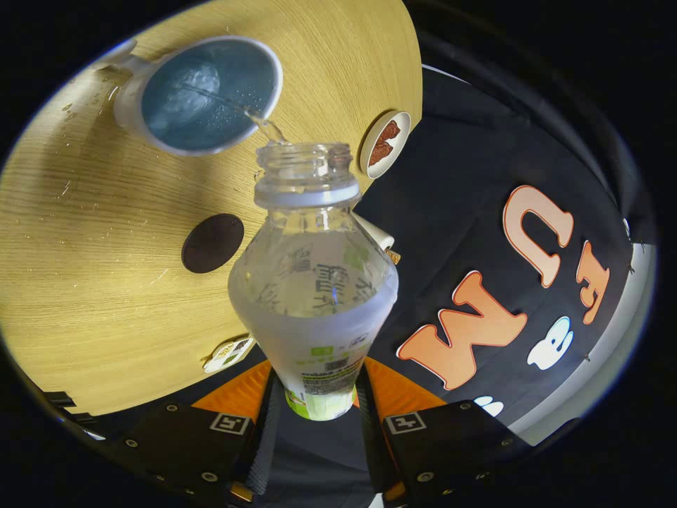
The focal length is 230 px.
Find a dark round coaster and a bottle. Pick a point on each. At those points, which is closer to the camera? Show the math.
Dark round coaster: pixel (212, 243), depth ≈ 26.4 cm
Bottle: pixel (314, 296), depth ≈ 6.5 cm
Depths: 6.5 < 26.4
Closer: bottle
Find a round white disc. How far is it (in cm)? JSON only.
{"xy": [385, 144], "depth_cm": 43.1}
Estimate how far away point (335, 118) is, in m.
0.284
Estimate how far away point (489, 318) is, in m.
0.530
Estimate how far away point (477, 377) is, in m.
0.517
